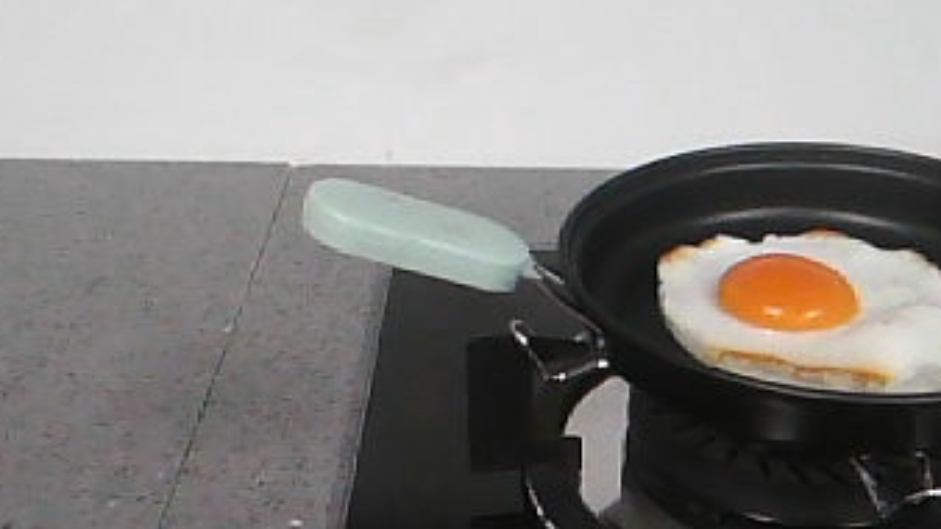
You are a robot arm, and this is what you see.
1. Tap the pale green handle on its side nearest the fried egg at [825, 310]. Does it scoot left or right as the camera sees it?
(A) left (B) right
(A)
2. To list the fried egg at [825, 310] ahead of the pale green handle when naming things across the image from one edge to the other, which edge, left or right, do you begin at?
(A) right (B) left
(A)
